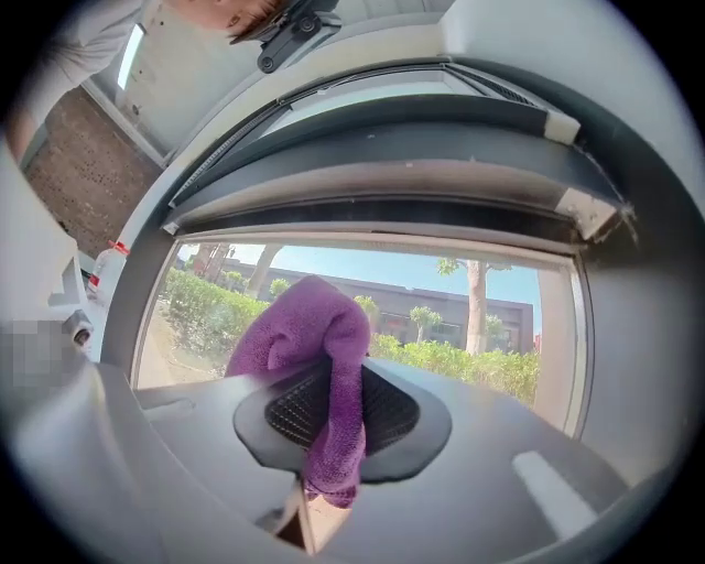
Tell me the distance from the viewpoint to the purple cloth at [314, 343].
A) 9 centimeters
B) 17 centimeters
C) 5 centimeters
A)
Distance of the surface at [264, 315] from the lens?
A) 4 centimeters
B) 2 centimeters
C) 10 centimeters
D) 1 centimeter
C)
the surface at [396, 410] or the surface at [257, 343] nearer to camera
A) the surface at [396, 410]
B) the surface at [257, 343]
A)
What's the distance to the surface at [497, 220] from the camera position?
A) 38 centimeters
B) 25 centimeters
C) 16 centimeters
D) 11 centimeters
D)
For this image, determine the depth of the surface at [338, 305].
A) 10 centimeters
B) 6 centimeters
A)
